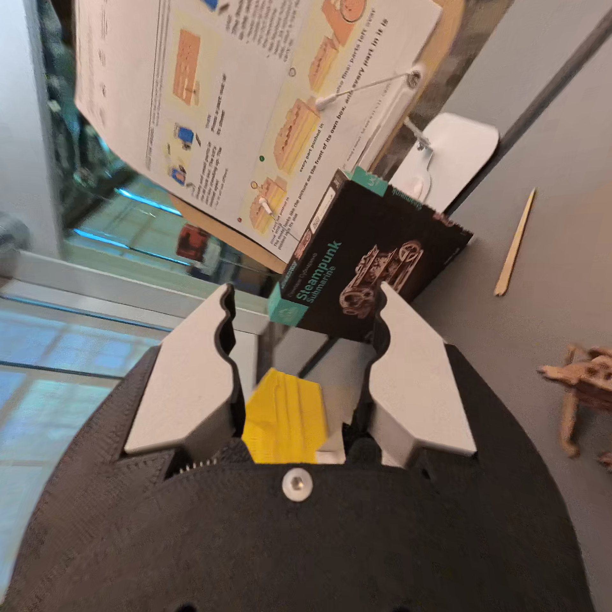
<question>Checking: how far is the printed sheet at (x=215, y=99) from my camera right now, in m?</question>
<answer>0.283 m</answer>
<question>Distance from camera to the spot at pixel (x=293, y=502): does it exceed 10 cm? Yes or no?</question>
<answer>no</answer>
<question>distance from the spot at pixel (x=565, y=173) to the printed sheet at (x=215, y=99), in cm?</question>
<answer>35.3 cm</answer>
